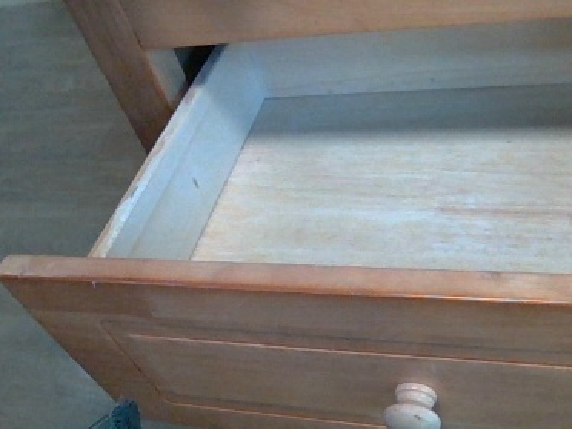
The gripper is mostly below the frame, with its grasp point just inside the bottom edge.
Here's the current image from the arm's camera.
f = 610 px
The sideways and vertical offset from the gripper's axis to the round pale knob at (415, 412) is 0.027 m right and 0.105 m down.
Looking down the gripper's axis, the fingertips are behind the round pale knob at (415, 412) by 0.116 m.
